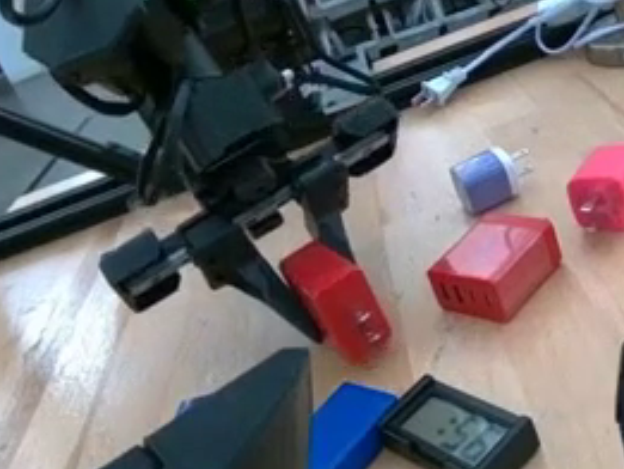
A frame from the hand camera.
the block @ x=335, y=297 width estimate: 31 millimeters
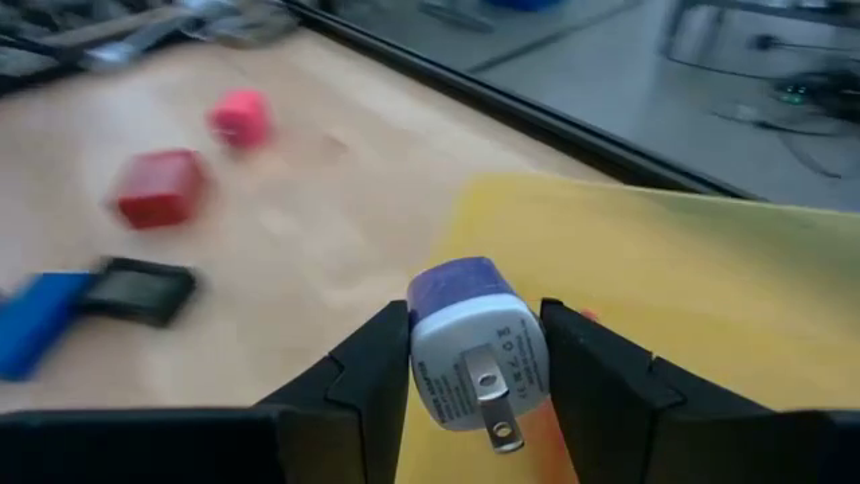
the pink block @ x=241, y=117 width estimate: 53 millimeters
